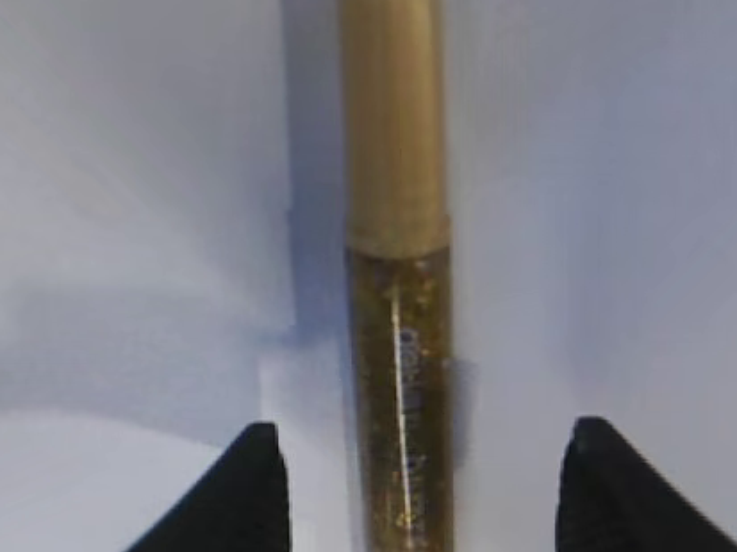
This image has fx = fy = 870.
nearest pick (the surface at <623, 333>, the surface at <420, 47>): The surface at <420, 47>
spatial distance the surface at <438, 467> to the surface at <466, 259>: 3.0cm
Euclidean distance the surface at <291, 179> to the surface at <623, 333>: 5.5cm
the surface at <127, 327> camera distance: 12.6cm
